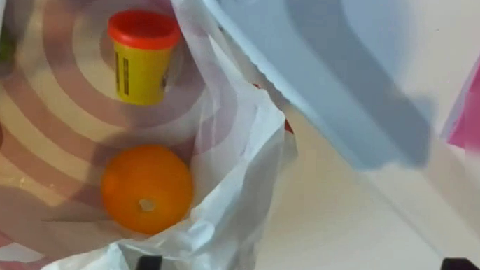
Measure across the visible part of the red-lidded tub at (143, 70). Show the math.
Physical span ~ 6.9 cm
Edges: (144, 10), (144, 105)
Span in the image = 105 - 10 = 95 px
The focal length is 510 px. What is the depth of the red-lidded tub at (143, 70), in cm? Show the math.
Depth = focal length * physical span / span in the image = 510 * 6.9 / 95 = 37.0 cm
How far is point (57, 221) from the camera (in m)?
0.484
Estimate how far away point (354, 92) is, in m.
0.251
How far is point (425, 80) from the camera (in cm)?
25.0
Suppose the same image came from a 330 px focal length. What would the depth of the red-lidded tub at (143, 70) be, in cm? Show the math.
Depth = focal length * physical span / span in the image = 330 * 6.9 / 95 = 24.0 cm
